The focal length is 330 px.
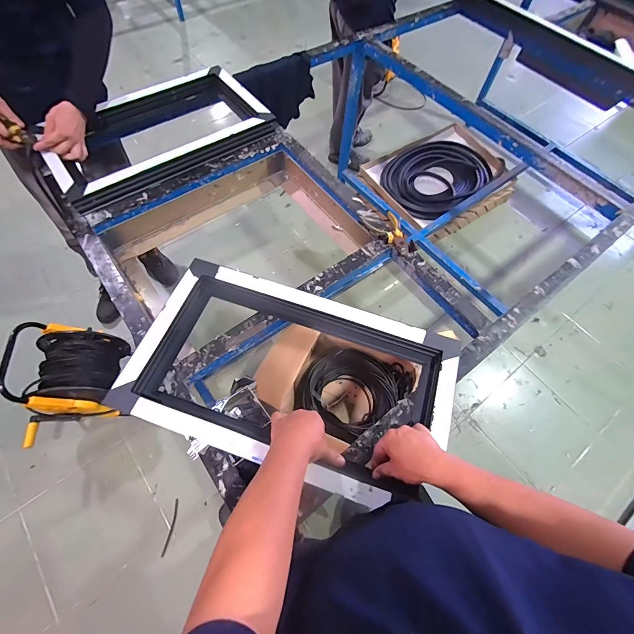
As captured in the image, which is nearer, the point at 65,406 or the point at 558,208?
the point at 65,406

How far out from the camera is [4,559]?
1286 mm

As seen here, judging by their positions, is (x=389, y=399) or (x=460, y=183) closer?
(x=389, y=399)

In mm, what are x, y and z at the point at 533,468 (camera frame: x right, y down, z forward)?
(916, 640, 1399)

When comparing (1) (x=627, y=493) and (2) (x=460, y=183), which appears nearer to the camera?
(1) (x=627, y=493)

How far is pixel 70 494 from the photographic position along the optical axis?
4.203 feet

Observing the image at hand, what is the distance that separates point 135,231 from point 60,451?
1.02m

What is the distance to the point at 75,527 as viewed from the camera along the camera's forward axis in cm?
122.4

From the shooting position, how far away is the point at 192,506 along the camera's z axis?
1276mm

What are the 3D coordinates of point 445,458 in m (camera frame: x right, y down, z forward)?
(0.186, 0.205, 0.479)

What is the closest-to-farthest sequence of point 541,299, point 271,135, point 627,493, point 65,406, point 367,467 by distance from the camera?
point 367,467 → point 541,299 → point 271,135 → point 65,406 → point 627,493

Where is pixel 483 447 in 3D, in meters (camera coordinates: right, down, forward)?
(0.722, 0.563, 1.432)

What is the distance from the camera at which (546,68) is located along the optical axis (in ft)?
4.85

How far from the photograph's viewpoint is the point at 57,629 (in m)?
1.08

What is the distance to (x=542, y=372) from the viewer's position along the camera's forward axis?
5.270 ft

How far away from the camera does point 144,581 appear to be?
3.779 feet

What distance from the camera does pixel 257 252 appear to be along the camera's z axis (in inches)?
72.02

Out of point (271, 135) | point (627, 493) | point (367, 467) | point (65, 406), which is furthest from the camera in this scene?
point (627, 493)

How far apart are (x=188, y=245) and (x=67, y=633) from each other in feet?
5.27

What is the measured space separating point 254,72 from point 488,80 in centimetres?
167.7

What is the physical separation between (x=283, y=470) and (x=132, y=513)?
3.900 ft

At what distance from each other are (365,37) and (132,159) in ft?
5.84

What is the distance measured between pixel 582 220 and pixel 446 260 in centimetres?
117.6
